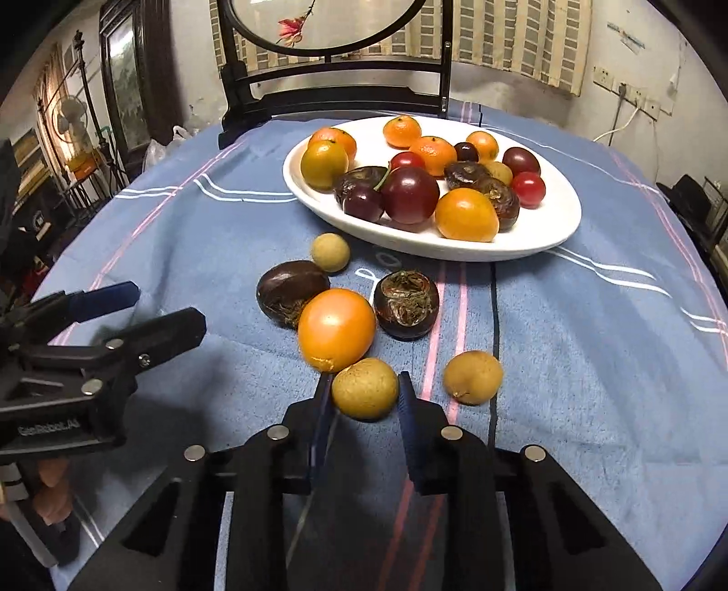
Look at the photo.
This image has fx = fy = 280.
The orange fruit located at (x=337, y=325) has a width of 3.4 centimetres.
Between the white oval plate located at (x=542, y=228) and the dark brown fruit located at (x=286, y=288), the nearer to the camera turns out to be the dark brown fruit.
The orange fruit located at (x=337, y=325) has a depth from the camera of 11.7 centimetres.
